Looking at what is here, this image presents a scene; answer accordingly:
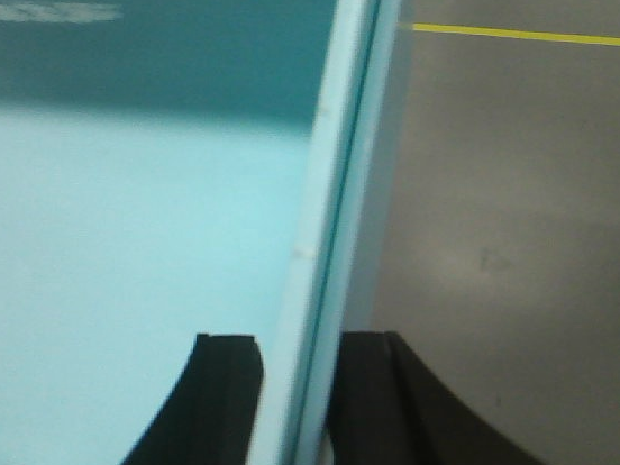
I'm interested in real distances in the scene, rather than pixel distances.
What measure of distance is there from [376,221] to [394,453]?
15.3cm

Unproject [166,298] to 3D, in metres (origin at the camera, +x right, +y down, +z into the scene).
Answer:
(-0.057, 0.026, 0.218)

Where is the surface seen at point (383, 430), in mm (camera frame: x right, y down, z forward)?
(11, 31, 88)

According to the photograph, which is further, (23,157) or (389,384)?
(23,157)

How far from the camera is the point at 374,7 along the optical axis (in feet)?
0.385

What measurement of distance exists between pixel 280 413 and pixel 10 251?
0.171 meters

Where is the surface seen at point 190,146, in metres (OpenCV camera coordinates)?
(-0.049, -0.035, 0.224)

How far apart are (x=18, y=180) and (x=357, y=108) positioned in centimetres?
16.3

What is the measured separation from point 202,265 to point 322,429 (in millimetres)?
127

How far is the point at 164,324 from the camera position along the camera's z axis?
21.7cm

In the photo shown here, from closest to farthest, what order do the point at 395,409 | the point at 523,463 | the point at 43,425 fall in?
the point at 523,463
the point at 395,409
the point at 43,425

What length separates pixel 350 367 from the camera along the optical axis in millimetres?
103

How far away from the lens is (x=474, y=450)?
7.5 cm

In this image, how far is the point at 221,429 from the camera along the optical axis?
8.5 centimetres

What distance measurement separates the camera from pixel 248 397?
3.92 inches

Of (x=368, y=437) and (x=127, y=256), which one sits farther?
(x=127, y=256)

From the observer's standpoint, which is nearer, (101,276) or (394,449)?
(394,449)

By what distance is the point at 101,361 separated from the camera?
0.217 metres

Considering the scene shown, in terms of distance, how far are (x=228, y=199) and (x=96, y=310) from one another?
6.9 centimetres

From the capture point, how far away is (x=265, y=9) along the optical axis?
22.0 centimetres

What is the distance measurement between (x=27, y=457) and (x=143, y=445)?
169 mm

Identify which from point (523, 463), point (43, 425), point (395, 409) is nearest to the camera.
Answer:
point (523, 463)

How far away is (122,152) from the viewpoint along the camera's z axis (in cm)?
22.2
